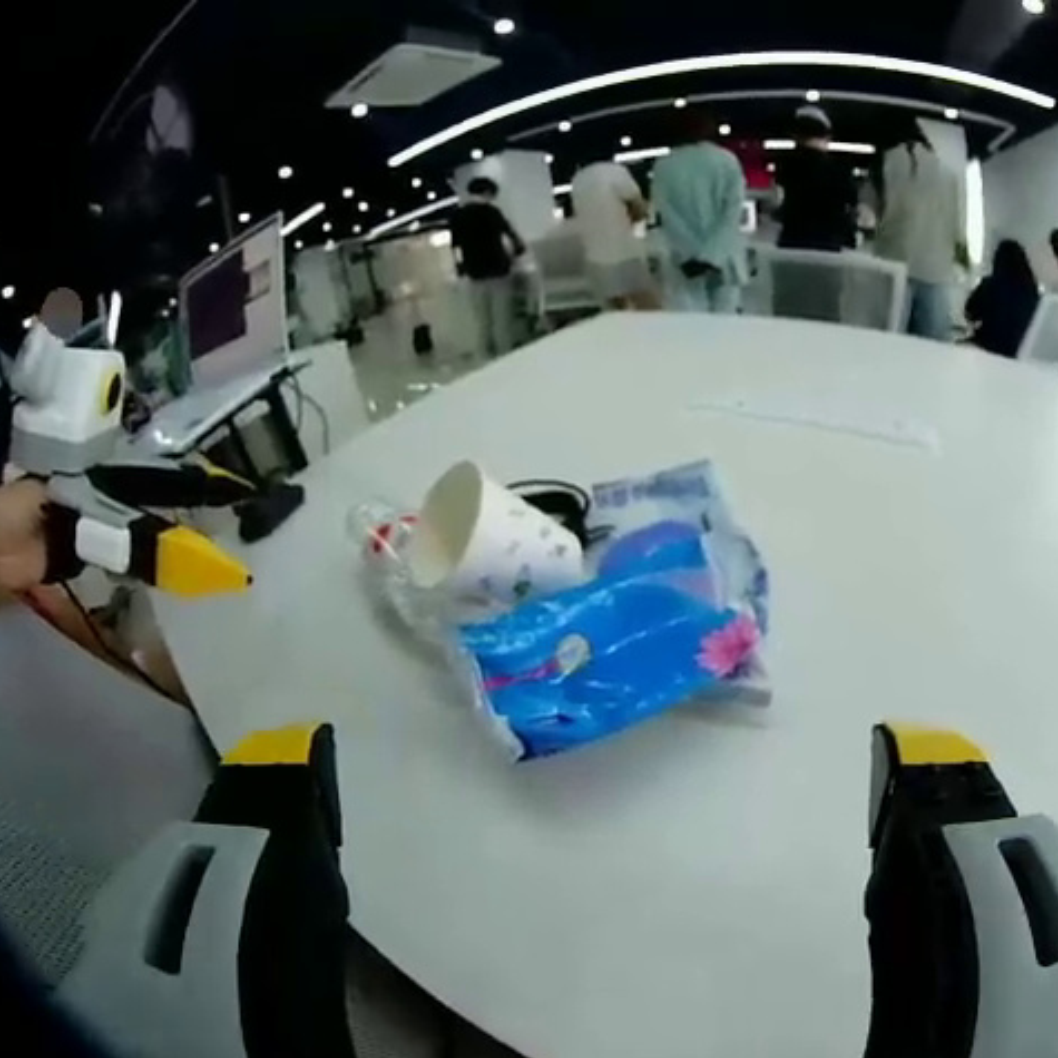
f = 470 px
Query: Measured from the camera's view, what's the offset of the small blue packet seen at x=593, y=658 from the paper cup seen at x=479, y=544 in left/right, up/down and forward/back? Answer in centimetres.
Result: 5.4 cm to the right, then 5.1 cm down, then 1.1 cm back
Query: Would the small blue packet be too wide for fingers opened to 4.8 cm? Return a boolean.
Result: true
